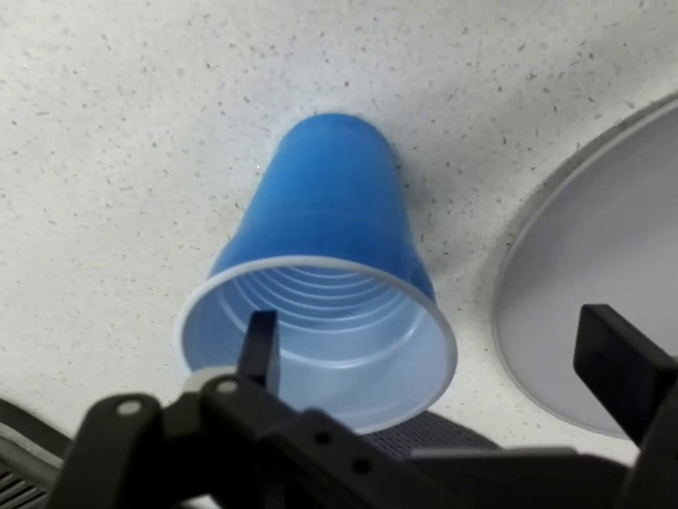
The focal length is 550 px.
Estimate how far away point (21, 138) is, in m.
0.272
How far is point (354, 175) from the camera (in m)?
0.204
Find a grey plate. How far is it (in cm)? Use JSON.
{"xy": [664, 234], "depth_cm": 27.6}
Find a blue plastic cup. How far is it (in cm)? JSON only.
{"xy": [320, 263], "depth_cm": 15.2}
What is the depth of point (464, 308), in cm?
32.5
